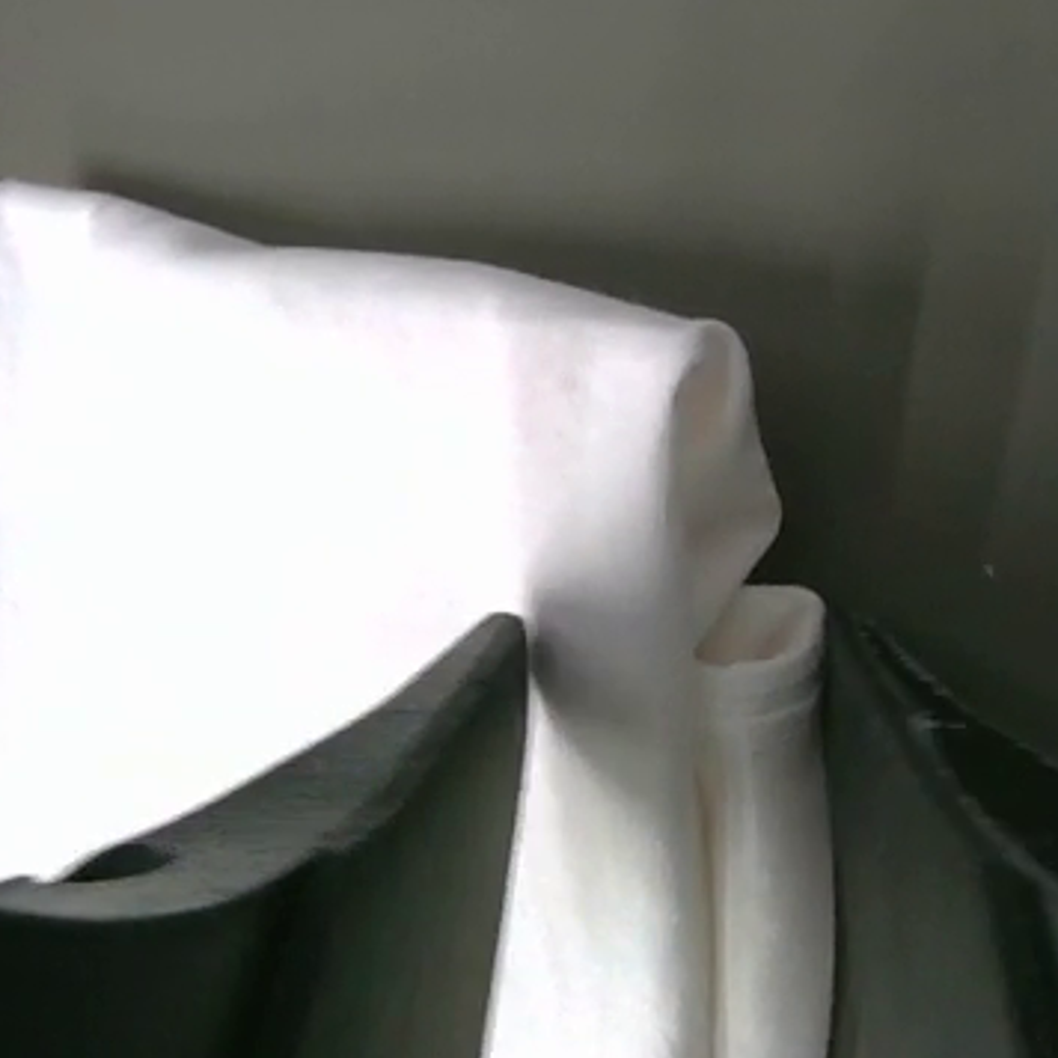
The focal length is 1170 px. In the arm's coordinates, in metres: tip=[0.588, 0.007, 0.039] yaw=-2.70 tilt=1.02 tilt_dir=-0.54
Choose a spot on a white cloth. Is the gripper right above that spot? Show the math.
White cloth: at (265, 471)
Where the gripper would land: (675, 637)
Offset right in the picture ≈ -0.086 m
Offset up in the picture ≈ 0.016 m
Picture right, in the arm's axes = (cos(yaw), sin(yaw)) = (cos(-2.70), sin(-2.70)) = (-0.904, -0.427)
Picture up, in the arm's axes = (-sin(yaw), cos(yaw)) = (0.427, -0.904)
Move = offset right × picture right + offset up × picture up = -0.086 × (-0.904, -0.427) + 0.016 × (0.427, -0.904) = (0.085, 0.022) m
Target = tip + move = (0.588, 0.007) + (0.085, 0.022) = (0.673, 0.029) m
Distance to move = √(0.085² + 0.022²) = 0.088 m
Lined up (within 0.02 m)? 0.088 ≥ 0.02, so no
